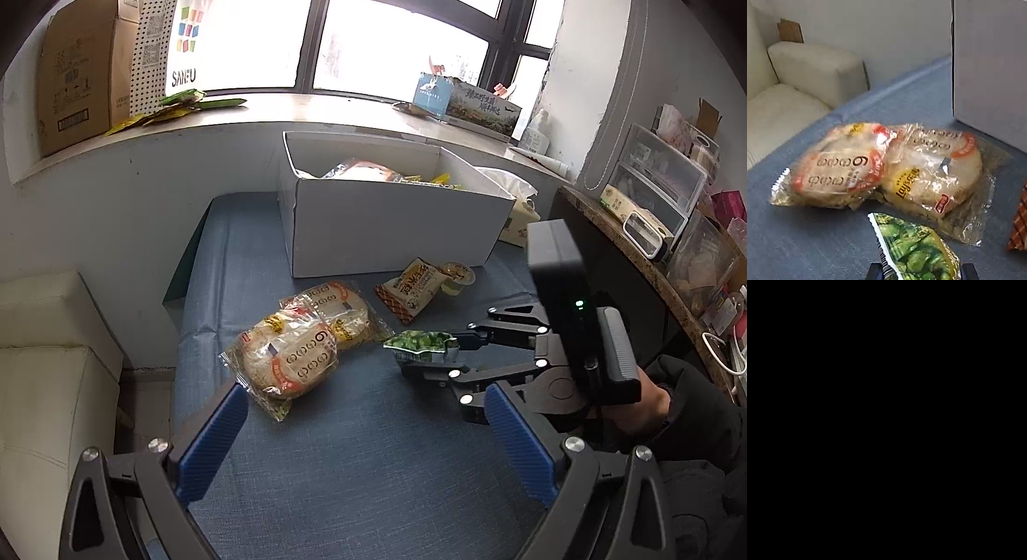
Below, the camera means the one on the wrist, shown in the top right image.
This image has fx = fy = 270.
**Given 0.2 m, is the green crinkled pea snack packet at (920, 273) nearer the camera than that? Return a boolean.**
true

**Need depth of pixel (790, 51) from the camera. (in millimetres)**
~972 mm

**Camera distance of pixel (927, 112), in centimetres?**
~25.5 cm

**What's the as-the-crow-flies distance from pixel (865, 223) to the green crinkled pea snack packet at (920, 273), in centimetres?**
~8.0 cm

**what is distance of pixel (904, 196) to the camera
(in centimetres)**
~16.0 cm

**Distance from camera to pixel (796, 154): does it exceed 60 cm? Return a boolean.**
false

